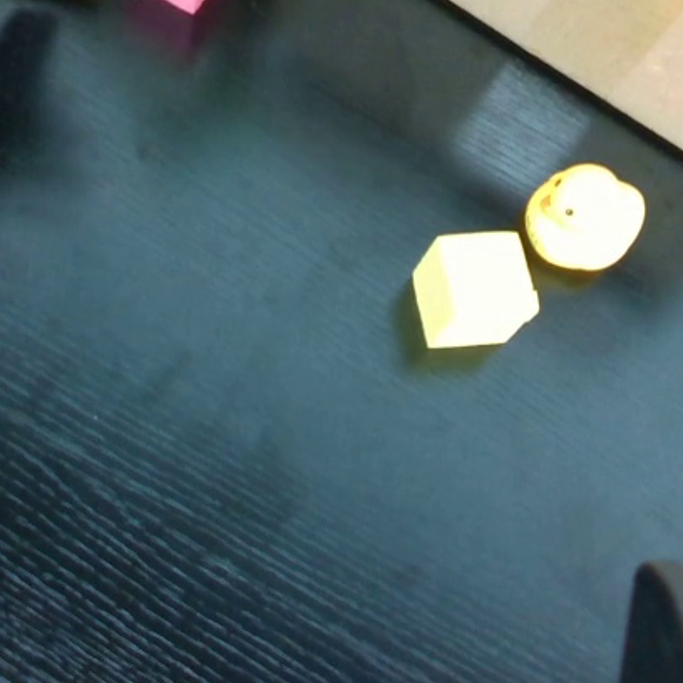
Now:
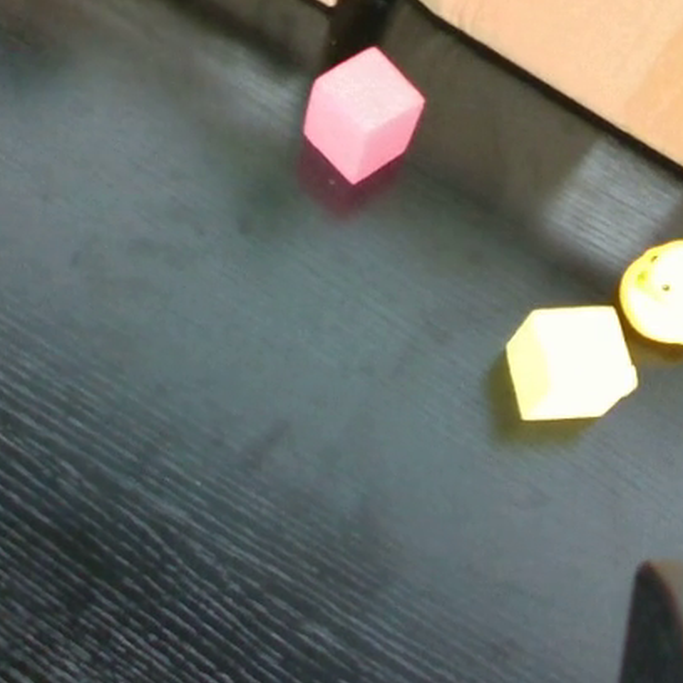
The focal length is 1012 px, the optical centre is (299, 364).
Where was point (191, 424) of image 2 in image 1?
[87, 357]
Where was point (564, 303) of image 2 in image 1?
[469, 229]
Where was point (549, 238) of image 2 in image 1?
[456, 163]
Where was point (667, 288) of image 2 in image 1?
[570, 213]
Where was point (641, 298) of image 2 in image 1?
[546, 223]
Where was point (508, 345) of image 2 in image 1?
[414, 273]
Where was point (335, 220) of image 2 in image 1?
[237, 144]
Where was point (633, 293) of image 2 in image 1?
[538, 219]
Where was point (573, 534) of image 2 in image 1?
[476, 461]
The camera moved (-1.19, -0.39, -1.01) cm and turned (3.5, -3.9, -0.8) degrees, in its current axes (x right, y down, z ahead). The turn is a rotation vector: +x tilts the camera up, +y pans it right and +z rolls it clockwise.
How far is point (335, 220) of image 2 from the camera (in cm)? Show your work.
Match in image 1: (237, 144)
Lens distortion: small
With the camera's turn undone = (237, 144) rotated by (-3.5, 3.9, 0.8) degrees = (309, 208)
Parallax in x = 309 − 335 = -26 px
Pixels from centre = 309 − 299 = 10 px
Depth = (focal length × move right − pixels from centre × move ahead) / parallax = (1012 × (-1.19) − 10 × (-1.01)) / (-26) = (-1204.28 − (-10.1)) / (-26) = -1194.18 / (-26) = 45.9 cm
